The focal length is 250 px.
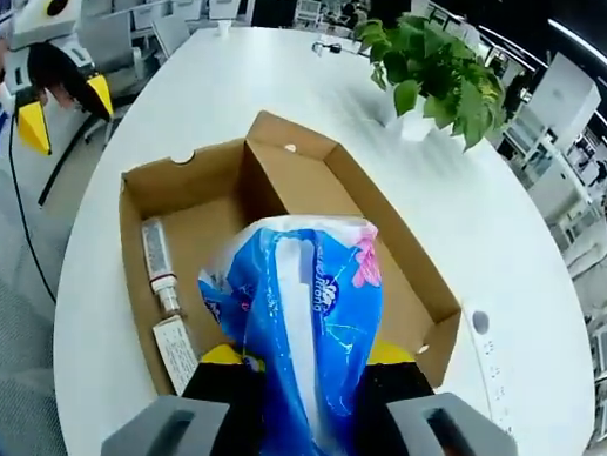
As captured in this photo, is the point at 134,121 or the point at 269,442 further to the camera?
the point at 134,121

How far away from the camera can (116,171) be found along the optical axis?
1.065ft

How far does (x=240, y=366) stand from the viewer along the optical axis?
7.8cm

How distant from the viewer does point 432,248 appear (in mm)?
353

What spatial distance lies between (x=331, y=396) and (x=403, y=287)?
0.23 metres

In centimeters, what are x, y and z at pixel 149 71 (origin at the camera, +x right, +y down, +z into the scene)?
(-135.5, -138.2, 153.7)

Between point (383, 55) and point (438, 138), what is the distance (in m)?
0.31

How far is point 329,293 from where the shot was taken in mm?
82

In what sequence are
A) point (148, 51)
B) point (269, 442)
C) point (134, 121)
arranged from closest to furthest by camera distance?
point (269, 442) < point (134, 121) < point (148, 51)

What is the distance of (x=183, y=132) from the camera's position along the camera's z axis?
1.327ft

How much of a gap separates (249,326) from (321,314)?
24 mm

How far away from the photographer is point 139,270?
7.72 inches

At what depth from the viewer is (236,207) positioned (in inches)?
12.67

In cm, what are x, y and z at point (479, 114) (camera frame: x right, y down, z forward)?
(33.8, -22.1, 35.1)

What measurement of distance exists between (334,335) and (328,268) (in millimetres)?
24

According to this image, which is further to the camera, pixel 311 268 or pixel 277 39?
pixel 277 39

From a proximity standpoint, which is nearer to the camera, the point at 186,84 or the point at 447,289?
the point at 447,289

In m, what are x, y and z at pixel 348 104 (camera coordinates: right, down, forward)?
(0.114, -0.322, 0.579)

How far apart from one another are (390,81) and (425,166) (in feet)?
0.65

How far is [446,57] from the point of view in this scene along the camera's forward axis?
12.28 inches

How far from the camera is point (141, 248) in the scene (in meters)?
0.23

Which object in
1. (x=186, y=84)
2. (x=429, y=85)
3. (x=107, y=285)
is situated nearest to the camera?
(x=107, y=285)
